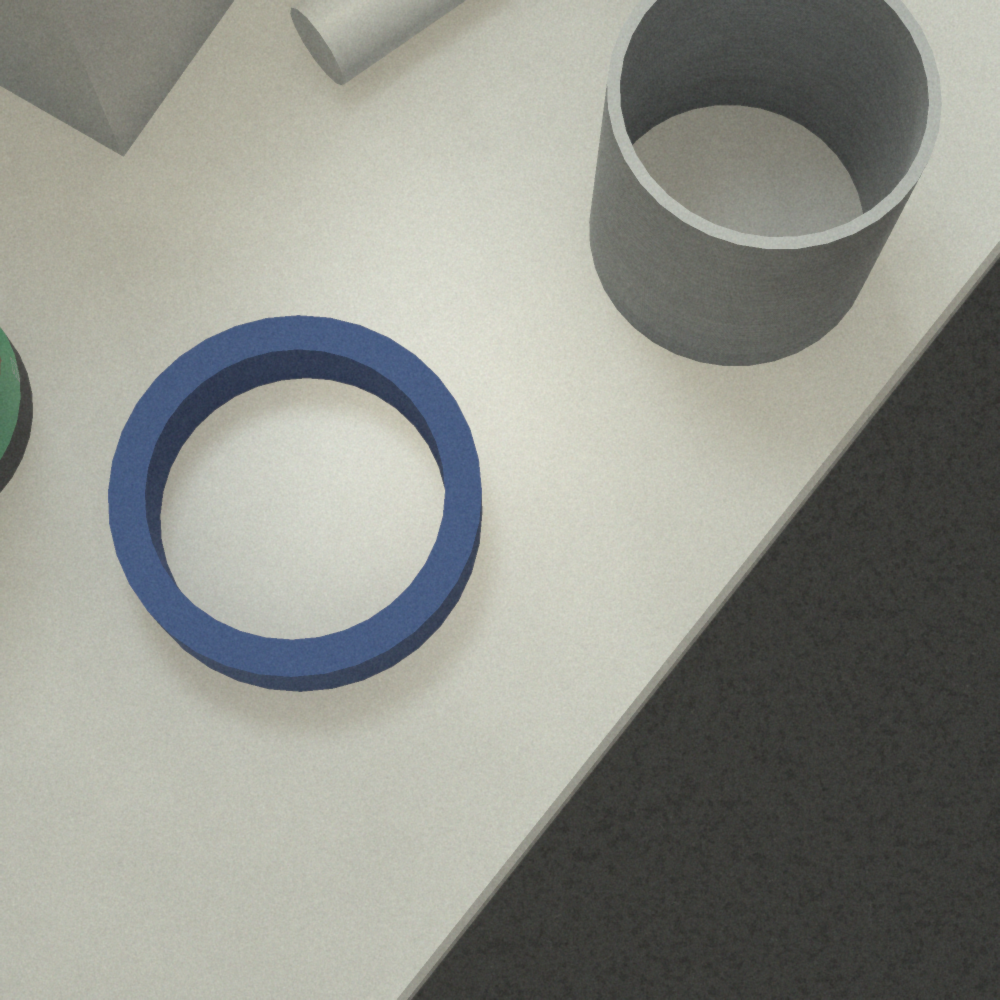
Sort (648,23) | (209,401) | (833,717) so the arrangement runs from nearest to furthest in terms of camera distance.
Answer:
(648,23) < (209,401) < (833,717)

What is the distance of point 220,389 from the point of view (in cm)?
50.9

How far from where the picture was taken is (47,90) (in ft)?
1.71

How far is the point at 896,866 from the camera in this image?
117.1 cm

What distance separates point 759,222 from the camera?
53.0 centimetres

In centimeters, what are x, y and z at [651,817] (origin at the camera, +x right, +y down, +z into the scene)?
(9.2, 19.4, 117.8)

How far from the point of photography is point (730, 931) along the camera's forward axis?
3.809 ft

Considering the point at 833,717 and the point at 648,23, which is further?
the point at 833,717

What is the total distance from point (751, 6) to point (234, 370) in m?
0.16

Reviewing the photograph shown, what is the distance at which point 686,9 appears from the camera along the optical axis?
0.48 m

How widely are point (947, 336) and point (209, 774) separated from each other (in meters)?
0.86

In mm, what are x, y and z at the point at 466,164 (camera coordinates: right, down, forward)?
(-9, -93, 538)

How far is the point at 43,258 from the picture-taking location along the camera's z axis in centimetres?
53.0

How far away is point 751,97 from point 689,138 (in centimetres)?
2.0

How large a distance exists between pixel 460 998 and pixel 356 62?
0.75 metres

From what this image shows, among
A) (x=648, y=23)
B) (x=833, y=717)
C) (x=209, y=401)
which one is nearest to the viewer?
(x=648, y=23)

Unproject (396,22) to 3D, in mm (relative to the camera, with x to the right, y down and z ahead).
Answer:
(-28, -130, 527)

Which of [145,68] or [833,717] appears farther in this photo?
[833,717]

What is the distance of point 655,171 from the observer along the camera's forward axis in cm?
53.4

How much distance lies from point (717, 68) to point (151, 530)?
0.19 m

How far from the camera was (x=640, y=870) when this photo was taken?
46.06 inches

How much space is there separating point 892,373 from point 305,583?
0.551ft

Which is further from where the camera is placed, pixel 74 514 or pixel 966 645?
pixel 966 645
